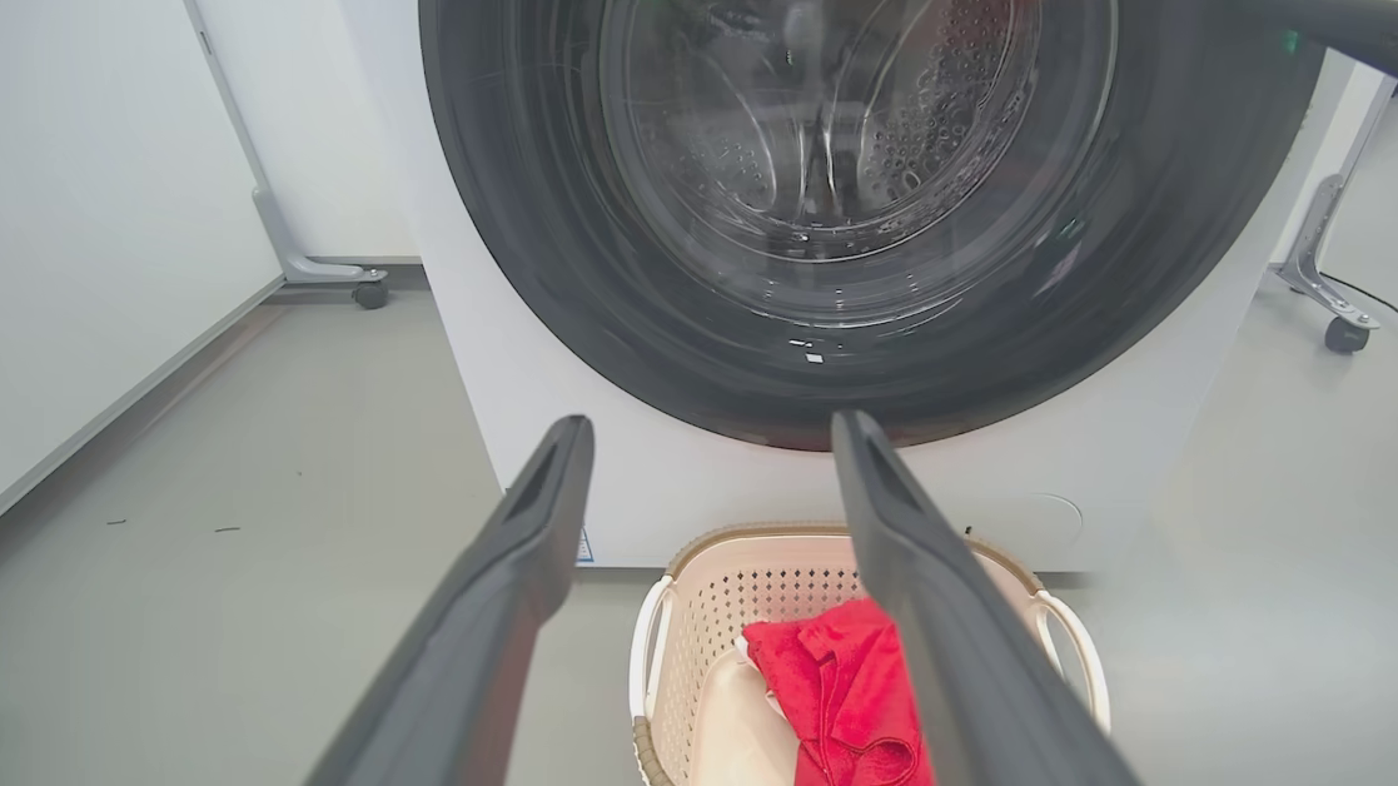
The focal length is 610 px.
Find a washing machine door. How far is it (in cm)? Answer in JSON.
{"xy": [1179, 197], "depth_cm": 30.2}
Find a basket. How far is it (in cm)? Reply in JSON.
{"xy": [715, 600], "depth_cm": 45.4}
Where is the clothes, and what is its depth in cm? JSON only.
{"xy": [835, 661], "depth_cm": 40.2}
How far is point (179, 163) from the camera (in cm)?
84.0
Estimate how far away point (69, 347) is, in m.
0.69
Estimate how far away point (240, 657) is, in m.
0.47
